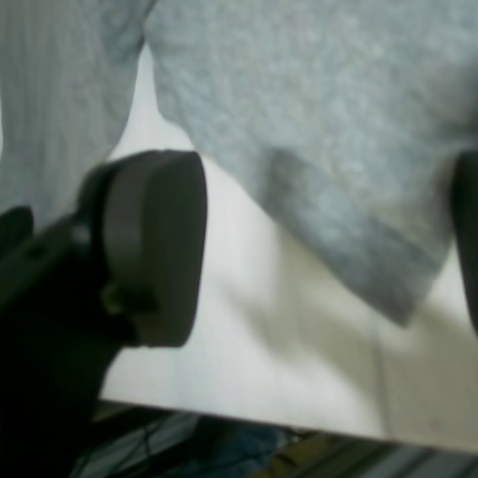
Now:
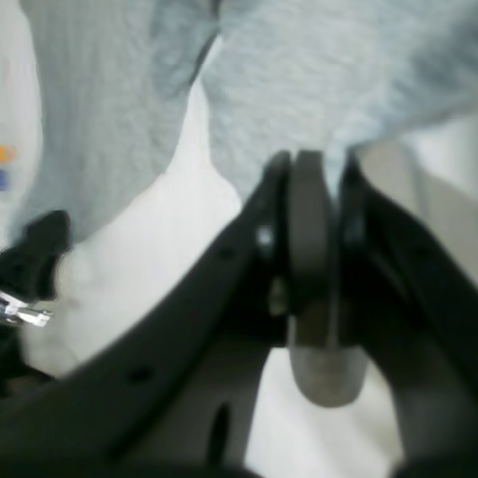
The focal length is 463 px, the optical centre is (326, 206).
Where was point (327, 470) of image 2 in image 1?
[266, 366]
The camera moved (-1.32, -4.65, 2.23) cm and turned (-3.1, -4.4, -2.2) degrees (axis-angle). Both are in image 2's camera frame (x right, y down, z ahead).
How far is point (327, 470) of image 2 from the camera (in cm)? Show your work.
Same point in image 1: (266, 366)
Lens distortion: small
Without the rotation = (266, 366) rotated by (3.1, 4.4, 2.2) degrees = (297, 336)
Parallax in y = 336 − 470 = -134 px
Pixels from centre = 336 − 206 = 130 px
Depth = (focal length × move down − pixels from centre × move ahead) / parallax = (463 × (-4.65) − 130 × 2.23) / (-134) = (-2152.95 − 289.9) / (-134) = -2442.85 / (-134) = 18.2 cm
